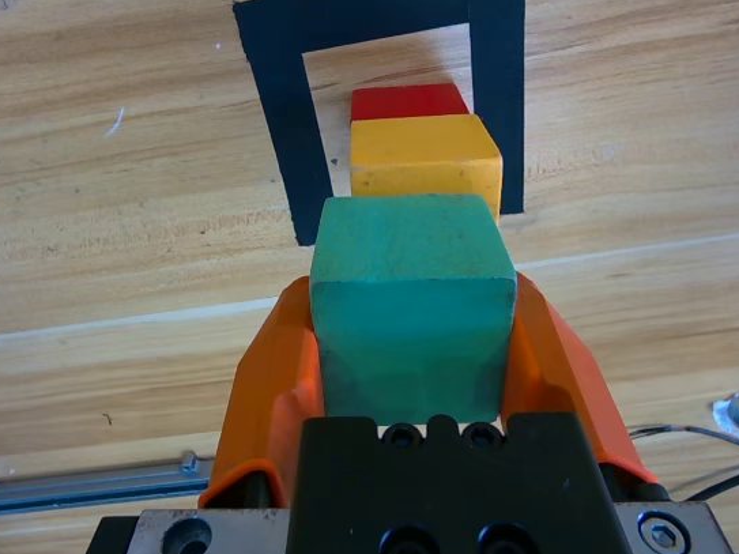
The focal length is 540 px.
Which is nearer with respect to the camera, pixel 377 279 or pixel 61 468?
pixel 377 279

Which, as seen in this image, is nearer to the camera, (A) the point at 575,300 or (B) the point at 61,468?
(A) the point at 575,300

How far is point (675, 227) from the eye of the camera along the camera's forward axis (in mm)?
243

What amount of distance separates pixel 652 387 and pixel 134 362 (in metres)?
0.289

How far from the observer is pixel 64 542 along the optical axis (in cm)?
39.0

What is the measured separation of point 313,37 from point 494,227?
0.384 feet

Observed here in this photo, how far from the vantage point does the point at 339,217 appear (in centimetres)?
12.5

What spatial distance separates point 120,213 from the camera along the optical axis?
0.773 ft

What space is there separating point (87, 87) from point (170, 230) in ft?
0.220

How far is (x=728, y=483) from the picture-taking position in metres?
0.355

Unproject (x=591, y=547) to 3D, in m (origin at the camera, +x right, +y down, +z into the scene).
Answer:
(0.026, 0.032, 0.063)

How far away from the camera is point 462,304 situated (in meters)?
0.111

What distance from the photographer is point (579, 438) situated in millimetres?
77

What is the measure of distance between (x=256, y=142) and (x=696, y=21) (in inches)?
6.79

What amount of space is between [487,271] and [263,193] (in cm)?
14.5

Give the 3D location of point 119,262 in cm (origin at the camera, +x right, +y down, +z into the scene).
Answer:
(-11.7, -0.7, 25.0)

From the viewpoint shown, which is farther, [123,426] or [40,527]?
[40,527]

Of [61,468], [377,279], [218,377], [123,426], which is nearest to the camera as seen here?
[377,279]

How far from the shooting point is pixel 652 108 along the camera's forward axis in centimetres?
21.1

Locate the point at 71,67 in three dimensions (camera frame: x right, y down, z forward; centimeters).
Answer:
(-11.2, -7.9, 19.9)

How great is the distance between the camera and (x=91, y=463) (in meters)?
0.338

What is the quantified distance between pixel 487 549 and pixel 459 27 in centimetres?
17.9

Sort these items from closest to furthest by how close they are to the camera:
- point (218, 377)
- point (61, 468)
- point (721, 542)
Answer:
point (721, 542) < point (218, 377) < point (61, 468)
